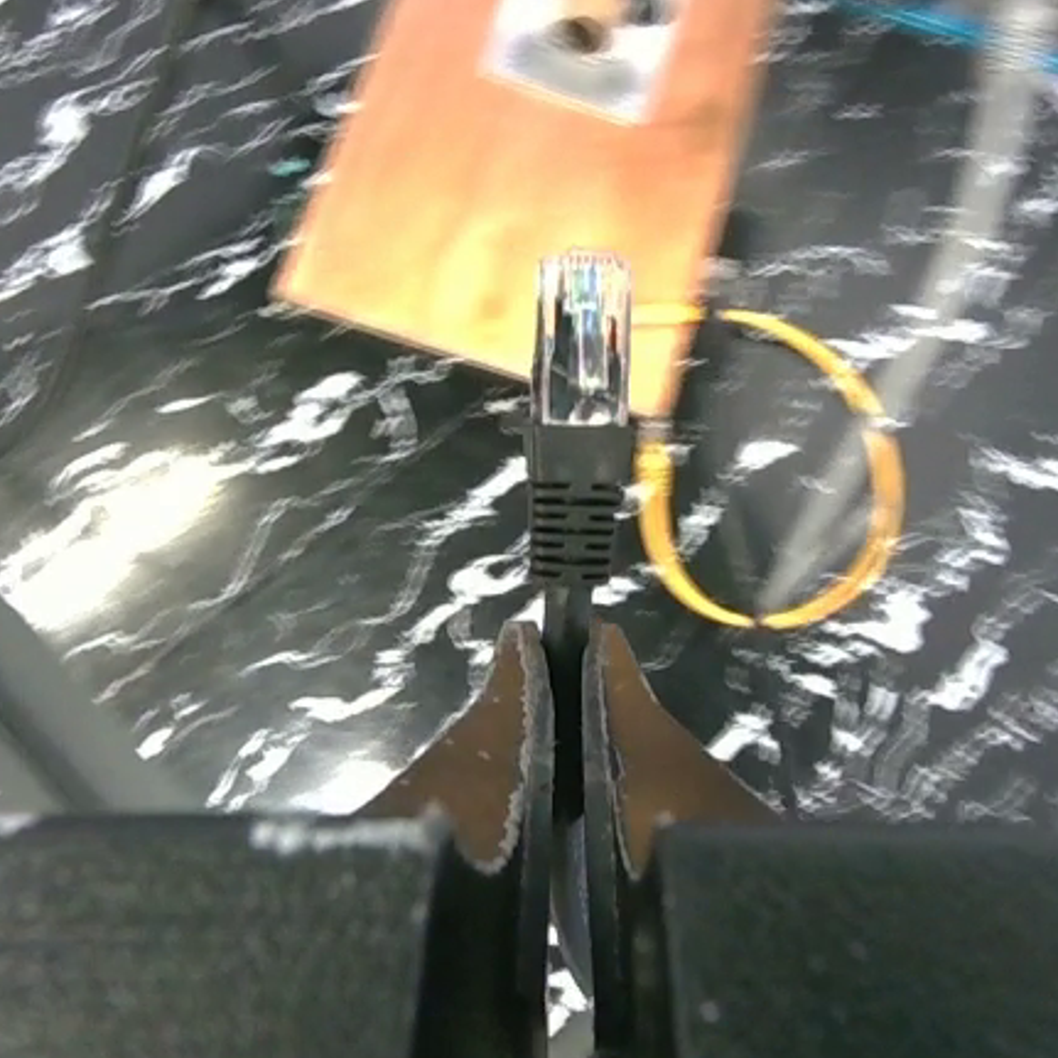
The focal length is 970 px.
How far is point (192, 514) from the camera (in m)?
0.506
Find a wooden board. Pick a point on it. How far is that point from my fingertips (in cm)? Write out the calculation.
Where the fingertips would meet: pixel (570, 641), depth ≈ 14.9 cm
Wooden board: pixel (470, 175), depth ≈ 55.7 cm
Forward = object depth − fingertip depth = 55.7 − 14.9 = 40.8 cm
Right of the fingertips ≈ -6.3 cm
Down from the fingertips ≈ -21.7 cm
Distance = √(forward² + right² + down²) = √(40.8² + (-6.3)² + (-21.7)²) = 46.6 cm
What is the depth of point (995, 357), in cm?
60.9
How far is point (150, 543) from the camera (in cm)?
50.0
